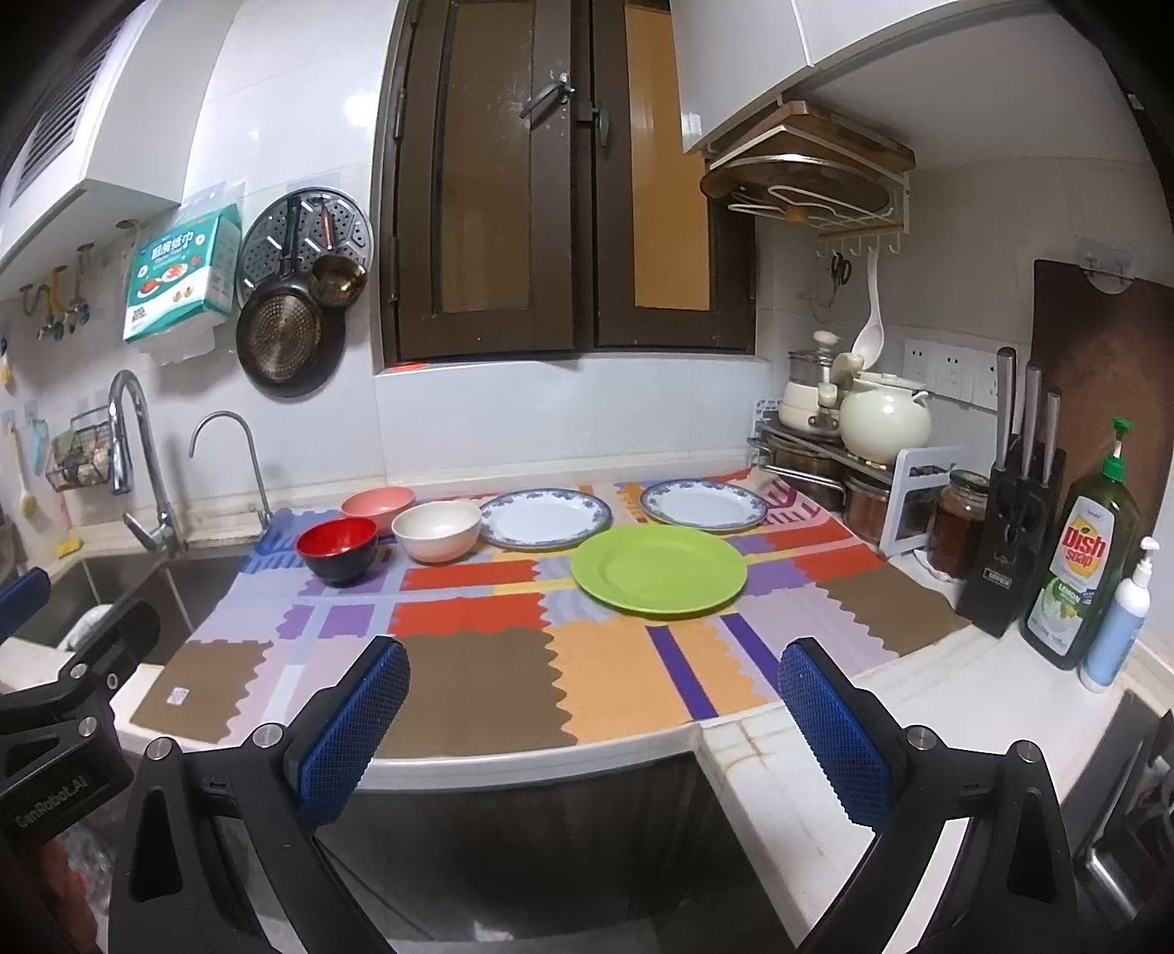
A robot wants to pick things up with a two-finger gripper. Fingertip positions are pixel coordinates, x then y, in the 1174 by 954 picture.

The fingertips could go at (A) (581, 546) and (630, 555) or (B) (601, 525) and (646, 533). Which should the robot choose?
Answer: A

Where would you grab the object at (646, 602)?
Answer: [[561, 586], [619, 580]]

